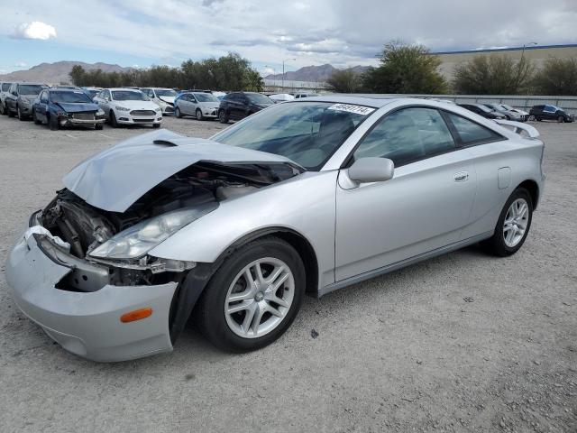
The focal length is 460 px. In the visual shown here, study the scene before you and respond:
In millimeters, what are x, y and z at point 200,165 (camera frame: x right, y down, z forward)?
(-522, -303, 2717)

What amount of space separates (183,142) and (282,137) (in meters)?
0.74

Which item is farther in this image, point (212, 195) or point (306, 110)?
point (306, 110)

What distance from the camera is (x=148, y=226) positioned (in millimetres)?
2461

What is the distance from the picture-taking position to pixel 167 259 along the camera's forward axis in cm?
232

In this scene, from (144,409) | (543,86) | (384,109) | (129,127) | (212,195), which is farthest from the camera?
(543,86)

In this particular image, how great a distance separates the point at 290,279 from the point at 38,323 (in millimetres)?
1398

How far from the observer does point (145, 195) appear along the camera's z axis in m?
2.79

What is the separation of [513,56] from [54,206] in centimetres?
8281

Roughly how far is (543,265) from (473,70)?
60601 mm

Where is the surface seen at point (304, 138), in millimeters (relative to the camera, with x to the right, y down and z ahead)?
(116, -575, 3373)

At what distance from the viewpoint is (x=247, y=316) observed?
8.79 ft

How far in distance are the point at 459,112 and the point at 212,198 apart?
2464mm

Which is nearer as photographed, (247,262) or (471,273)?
(247,262)

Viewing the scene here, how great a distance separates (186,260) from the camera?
91.5 inches

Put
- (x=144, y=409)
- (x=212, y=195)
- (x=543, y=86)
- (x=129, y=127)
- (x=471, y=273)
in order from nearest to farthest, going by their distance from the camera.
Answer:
(x=144, y=409)
(x=212, y=195)
(x=471, y=273)
(x=129, y=127)
(x=543, y=86)

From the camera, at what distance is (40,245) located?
270 cm

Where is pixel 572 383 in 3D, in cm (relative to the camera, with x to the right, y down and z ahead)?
(158, 93, 254)

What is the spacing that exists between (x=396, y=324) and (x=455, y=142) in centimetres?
163

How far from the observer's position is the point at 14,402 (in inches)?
88.8

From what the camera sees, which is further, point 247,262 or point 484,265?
point 484,265

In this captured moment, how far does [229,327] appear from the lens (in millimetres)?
2580

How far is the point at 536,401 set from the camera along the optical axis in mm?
2387
